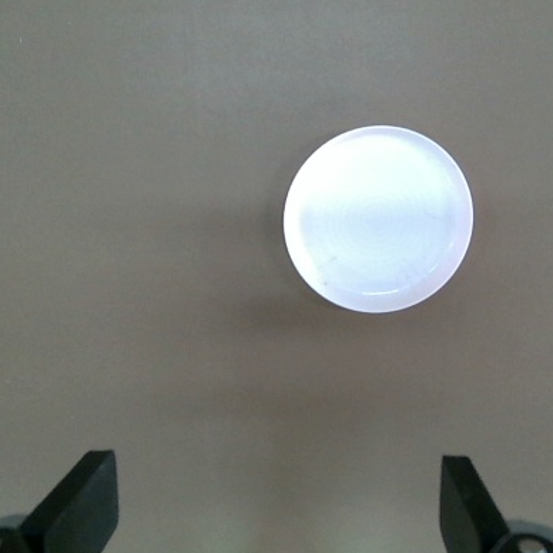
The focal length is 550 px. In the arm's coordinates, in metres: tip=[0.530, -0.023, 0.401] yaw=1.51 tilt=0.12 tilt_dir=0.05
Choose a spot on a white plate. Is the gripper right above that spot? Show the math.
White plate: pixel (378, 207)
Going straight down, the gripper lands at: (299, 232)
Gap right in the image ≈ 0.079 m
Gap up in the image ≈ 0.024 m
Image right, in the arm's axes = (cos(yaw), sin(yaw)) = (cos(1.51), sin(1.51)) = (0.061, 0.998)
Image up, in the arm's axes = (-sin(yaw), cos(yaw)) = (-0.998, 0.061)
Move = gap right × image right + gap up × image up = 0.079 × (0.061, 0.998) + 0.024 × (-0.998, 0.061) = (-0.019, 0.080) m
Goal = tip + move = (0.530, -0.023) + (-0.019, 0.080) = (0.511, 0.057) m
Length of the move = √((-0.019)² + 0.080²) = 0.082 m
Lined up (within 0.02 m)? 0.082 ≥ 0.02, so no
